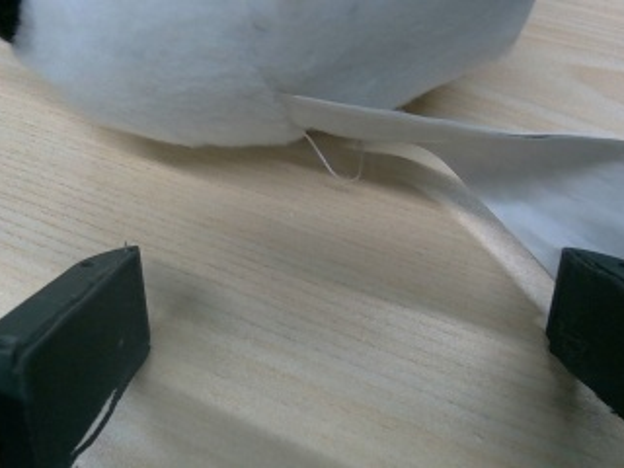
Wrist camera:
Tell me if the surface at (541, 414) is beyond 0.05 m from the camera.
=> yes
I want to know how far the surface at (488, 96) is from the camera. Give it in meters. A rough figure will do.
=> 0.13 m
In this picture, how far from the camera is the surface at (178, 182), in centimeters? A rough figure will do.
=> 12 cm
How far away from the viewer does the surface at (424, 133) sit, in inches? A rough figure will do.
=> 4 in
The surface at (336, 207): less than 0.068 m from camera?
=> no
